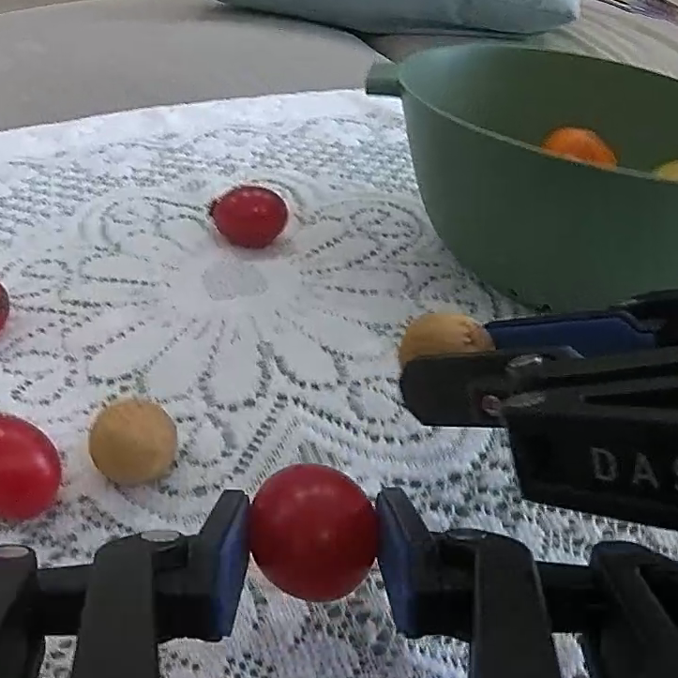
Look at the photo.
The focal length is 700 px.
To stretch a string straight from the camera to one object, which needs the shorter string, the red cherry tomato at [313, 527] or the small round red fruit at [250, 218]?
the red cherry tomato
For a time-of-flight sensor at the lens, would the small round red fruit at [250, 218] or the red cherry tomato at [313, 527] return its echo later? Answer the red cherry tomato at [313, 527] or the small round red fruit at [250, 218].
the small round red fruit
